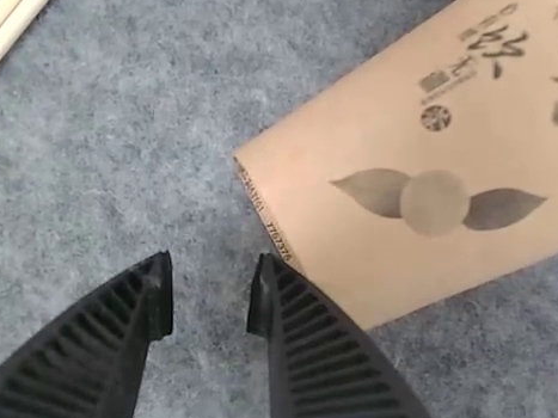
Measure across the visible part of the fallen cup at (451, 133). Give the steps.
Actual size ~ 5.6 cm
Edges: (392, 46), (538, 259)
Apparent size = sqrt((538 - 392)**2 + (259 - 46)**2) = 258 px
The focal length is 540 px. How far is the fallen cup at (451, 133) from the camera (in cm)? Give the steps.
Distance from the camera = focal length * actual size / apparent size = 540 * 5.6 / 258 = 11.7 cm
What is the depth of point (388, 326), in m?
0.159
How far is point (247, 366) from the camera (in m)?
0.154
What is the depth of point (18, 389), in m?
0.087
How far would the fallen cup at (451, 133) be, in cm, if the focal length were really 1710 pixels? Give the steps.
Distance from the camera = focal length * actual size / apparent size = 1710 * 5.6 / 258 = 37.1 cm
